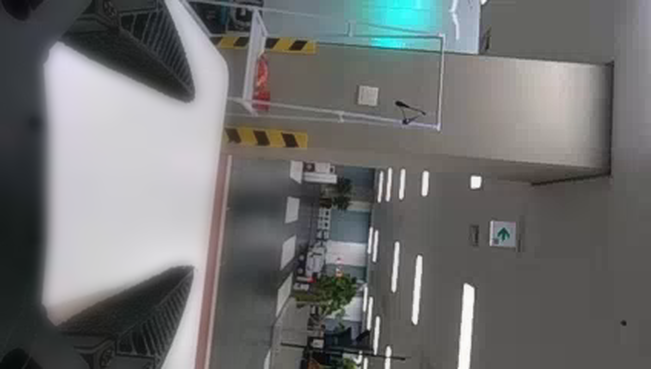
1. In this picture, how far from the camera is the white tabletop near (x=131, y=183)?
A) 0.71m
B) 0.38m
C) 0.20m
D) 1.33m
B) 0.38m
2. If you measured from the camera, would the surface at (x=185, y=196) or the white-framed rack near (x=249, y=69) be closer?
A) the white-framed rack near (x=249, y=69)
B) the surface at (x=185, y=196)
B) the surface at (x=185, y=196)
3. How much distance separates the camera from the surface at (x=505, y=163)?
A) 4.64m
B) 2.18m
B) 2.18m
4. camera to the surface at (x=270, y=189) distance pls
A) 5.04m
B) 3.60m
A) 5.04m
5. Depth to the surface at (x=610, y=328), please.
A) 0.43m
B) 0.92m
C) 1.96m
C) 1.96m
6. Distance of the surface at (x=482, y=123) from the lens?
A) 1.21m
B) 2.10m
B) 2.10m
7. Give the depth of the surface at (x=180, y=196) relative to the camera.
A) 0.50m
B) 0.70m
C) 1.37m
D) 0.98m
A) 0.50m
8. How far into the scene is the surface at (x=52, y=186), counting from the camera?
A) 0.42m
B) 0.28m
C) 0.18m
B) 0.28m
